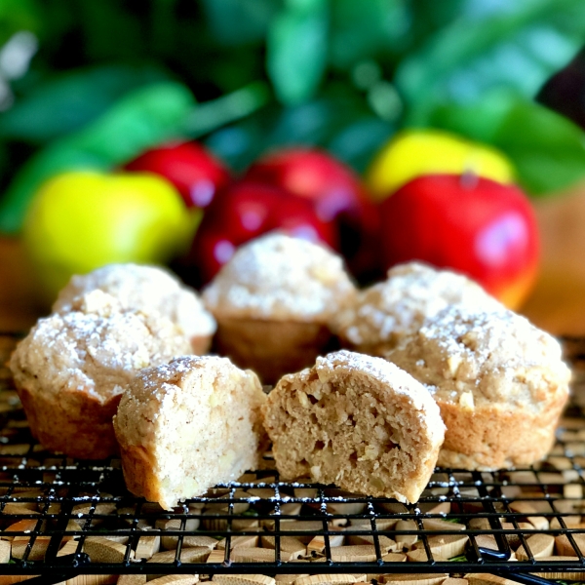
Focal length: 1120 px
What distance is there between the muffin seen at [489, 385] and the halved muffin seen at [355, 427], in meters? 0.053 m.
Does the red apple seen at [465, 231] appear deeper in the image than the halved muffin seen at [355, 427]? Yes.
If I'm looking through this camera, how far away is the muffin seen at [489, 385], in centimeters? 40.2 cm.
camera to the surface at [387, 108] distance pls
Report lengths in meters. 0.723 m.
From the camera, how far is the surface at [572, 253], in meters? 0.661 m.
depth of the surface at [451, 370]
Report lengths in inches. 15.9 in.
